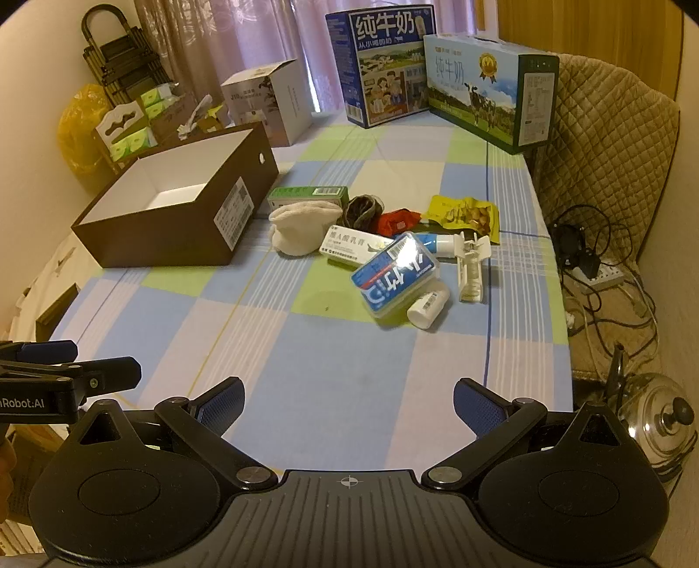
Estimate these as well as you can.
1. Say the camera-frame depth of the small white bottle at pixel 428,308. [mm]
308 millimeters
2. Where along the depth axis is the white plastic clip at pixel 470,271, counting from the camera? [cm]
32.5 centimeters
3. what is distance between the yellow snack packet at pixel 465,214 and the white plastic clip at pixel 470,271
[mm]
111 millimeters
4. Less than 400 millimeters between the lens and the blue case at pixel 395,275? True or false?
True
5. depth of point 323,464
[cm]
25.5 centimeters
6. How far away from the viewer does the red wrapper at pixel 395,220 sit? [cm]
40.2 centimeters
